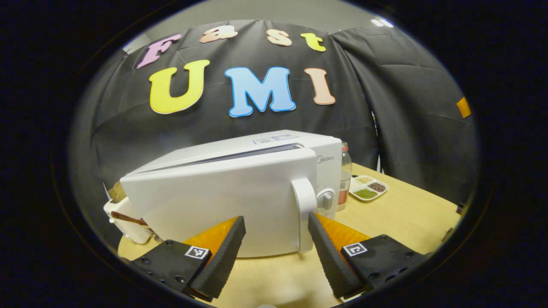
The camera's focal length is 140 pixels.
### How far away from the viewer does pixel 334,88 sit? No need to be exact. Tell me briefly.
Estimated at 81 cm.

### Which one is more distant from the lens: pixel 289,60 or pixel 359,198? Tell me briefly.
Pixel 289,60.

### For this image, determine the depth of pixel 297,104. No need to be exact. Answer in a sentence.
It's about 74 cm away.

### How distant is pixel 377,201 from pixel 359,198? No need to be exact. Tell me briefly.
Around 8 cm.

